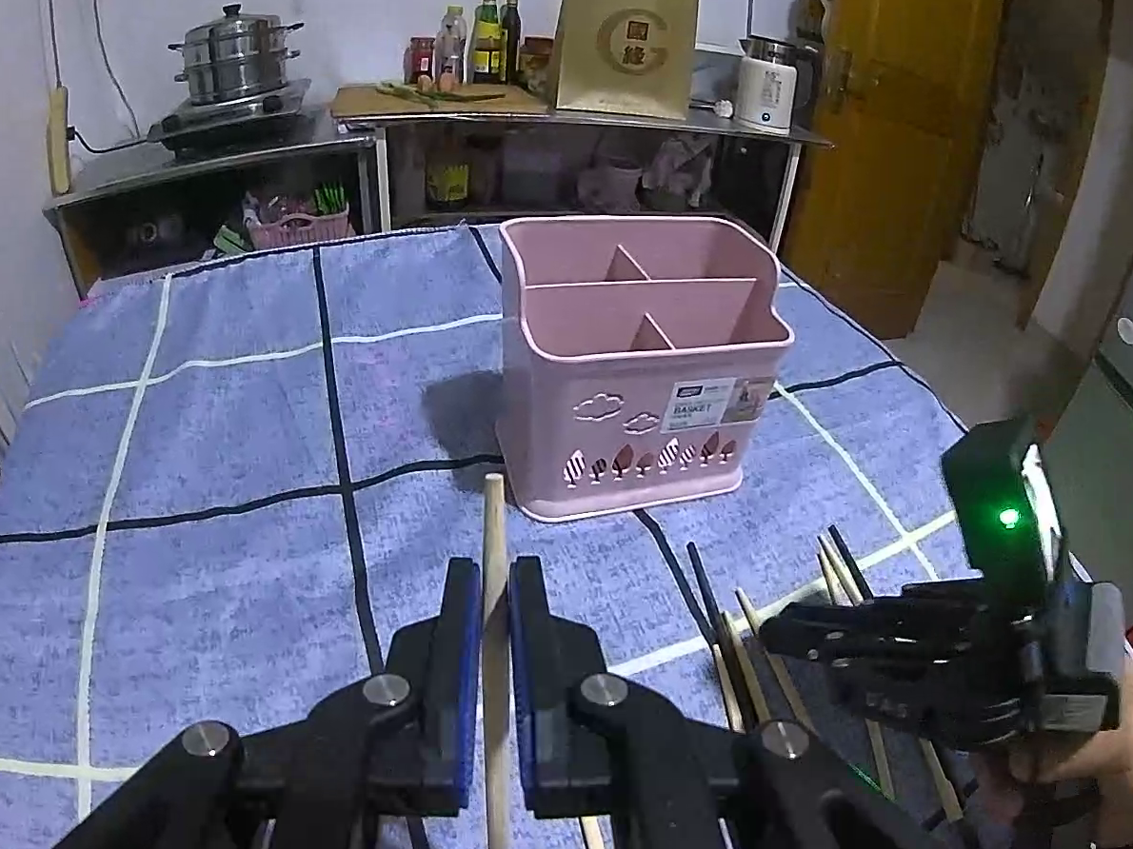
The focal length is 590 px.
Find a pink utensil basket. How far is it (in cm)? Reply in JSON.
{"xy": [644, 368], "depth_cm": 27.1}
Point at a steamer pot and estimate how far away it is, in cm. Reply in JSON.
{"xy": [234, 54], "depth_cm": 96.6}
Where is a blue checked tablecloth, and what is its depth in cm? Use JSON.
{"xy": [220, 444], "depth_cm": 36.1}
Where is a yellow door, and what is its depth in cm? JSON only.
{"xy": [905, 73], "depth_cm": 114.8}
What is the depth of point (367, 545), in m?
0.306
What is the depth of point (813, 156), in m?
1.286
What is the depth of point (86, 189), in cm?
92.9
